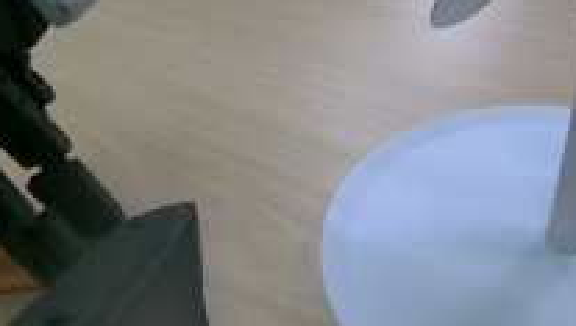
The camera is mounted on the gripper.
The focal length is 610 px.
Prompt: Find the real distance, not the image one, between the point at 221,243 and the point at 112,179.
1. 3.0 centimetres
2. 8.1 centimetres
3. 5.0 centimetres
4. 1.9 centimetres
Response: 2

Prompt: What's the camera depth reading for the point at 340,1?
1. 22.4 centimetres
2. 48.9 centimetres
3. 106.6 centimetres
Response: 2

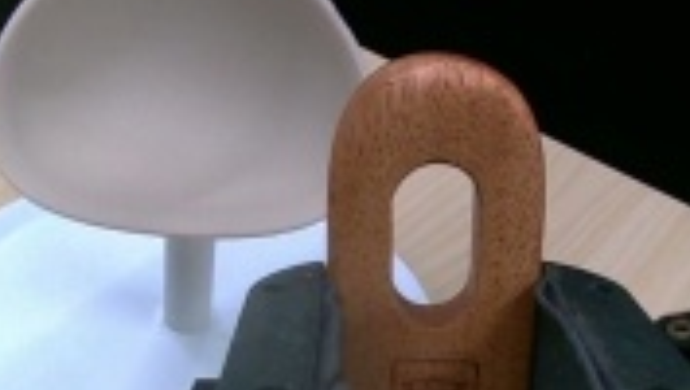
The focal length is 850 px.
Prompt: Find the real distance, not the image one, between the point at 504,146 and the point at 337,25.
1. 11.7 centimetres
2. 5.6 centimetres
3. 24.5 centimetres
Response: 1

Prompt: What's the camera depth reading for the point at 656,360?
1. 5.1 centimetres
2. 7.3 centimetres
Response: 2

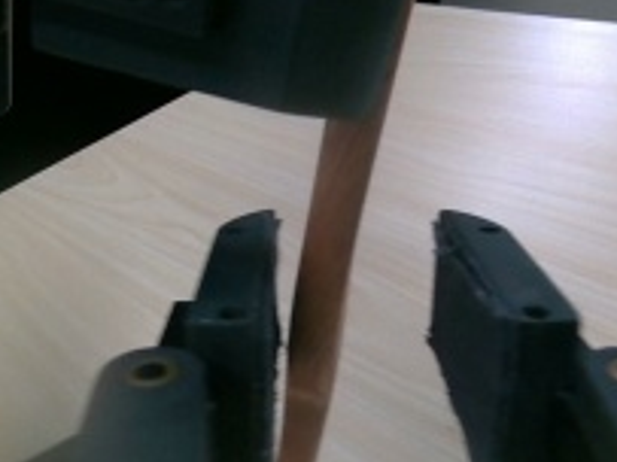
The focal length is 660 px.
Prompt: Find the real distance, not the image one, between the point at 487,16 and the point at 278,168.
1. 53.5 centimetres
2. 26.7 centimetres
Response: 2

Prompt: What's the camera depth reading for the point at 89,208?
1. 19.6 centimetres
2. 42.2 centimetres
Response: 2

